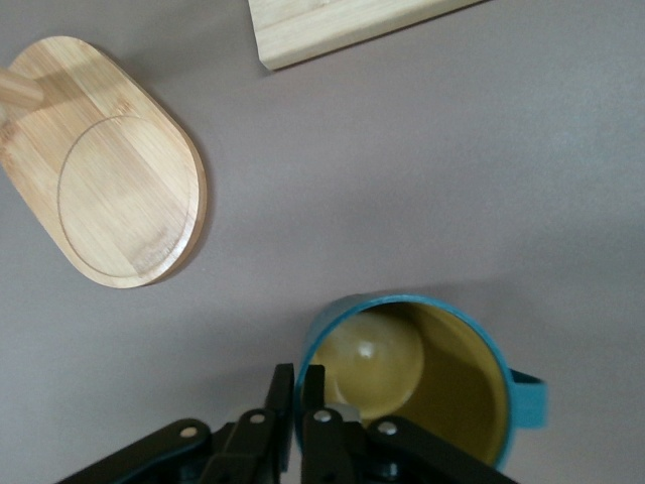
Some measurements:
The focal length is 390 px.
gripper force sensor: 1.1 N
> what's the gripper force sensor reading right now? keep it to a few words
1.1 N
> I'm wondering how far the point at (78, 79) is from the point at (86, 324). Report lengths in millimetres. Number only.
183
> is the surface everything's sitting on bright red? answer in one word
no
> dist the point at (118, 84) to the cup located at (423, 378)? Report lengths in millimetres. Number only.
279
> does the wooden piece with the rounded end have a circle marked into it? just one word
yes
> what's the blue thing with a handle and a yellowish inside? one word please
mug
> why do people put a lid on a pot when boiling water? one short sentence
it keeps the heat in so the water boils faster.
